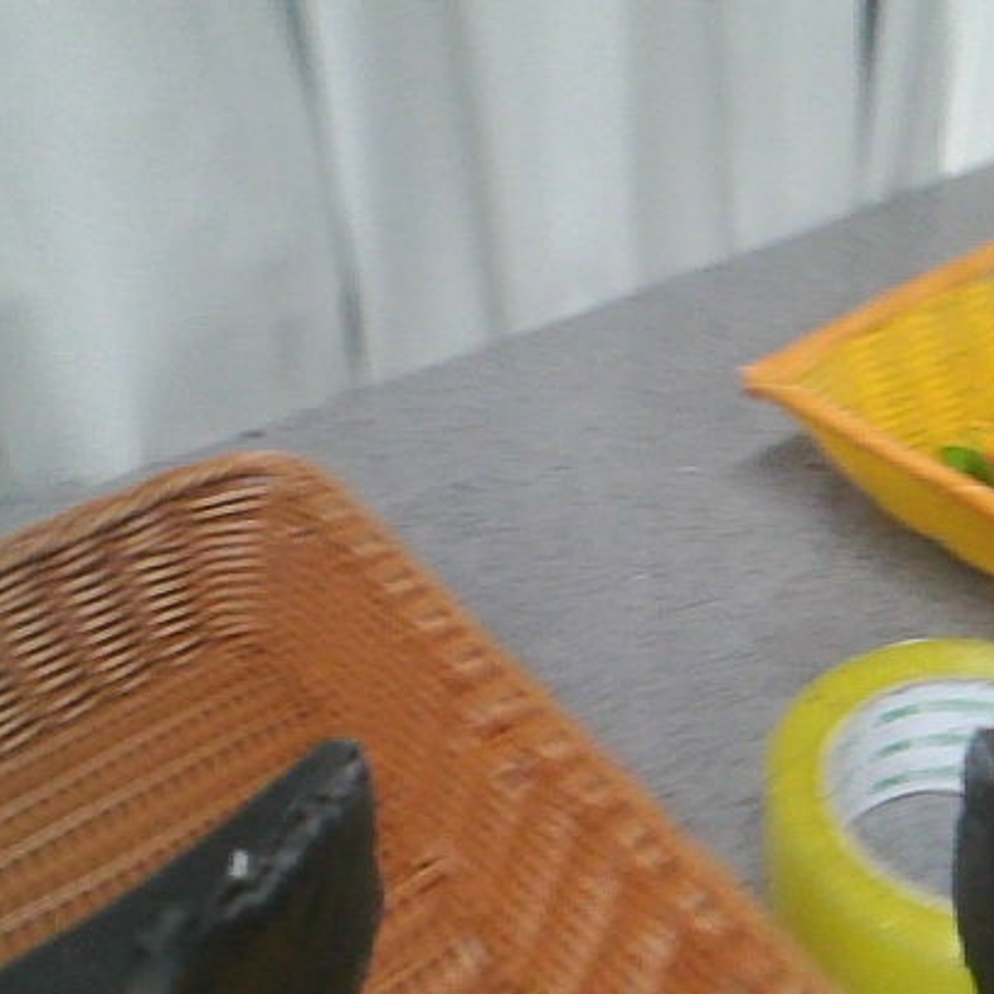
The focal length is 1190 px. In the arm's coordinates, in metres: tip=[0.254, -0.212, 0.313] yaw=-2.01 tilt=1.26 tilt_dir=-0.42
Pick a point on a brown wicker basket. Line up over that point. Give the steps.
Brown wicker basket: pixel (103, 674)
Going straight down, the gripper lands: below the picture
Gap right in the picture ≈ -0.192 m
Gap up in the picture ≈ 0.223 m
Picture right, in the arm's axes = (cos(yaw), sin(yaw)) = (cos(-2.01), sin(-2.01)) = (-0.425, -0.905)
Picture up, in the arm's axes = (-sin(yaw), cos(yaw)) = (0.905, -0.425)
Move = gap right · picture right + gap up · picture up = -0.192 · (-0.425, -0.905) + 0.223 · (0.905, -0.425) = (0.283, 0.079) m
New position = tip + move = (0.254, -0.212) + (0.283, 0.079) = (0.537, -0.133) m
Length of the move = √(0.283² + 0.079²) = 0.294 m
Already lined up (within 0.02 m)? 0.294 ≥ 0.02, so no
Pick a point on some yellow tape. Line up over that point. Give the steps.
Yellow tape: pixel (876, 735)
Going straight down, the gripper lands: below the picture
Gap right in the picture ≈ 0.062 m
Gap up in the picture ≈ 0.169 m
Picture right, in the arm's axes = (cos(yaw), sin(yaw)) = (cos(-2.01), sin(-2.01)) = (-0.425, -0.905)
Picture up, in the arm's axes = (-sin(yaw), cos(yaw)) = (0.905, -0.425)
Move = gap right · picture right + gap up · picture up = 0.062 · (-0.425, -0.905) + 0.169 · (0.905, -0.425) = (0.127, -0.128) m
New position = tip + move = (0.254, -0.212) + (0.127, -0.128) = (0.381, -0.340) m
Length of the move = √(0.127² + (-0.128)²) = 0.180 m
Already lined up (within 0.02 m)? 0.180 ≥ 0.02, so no
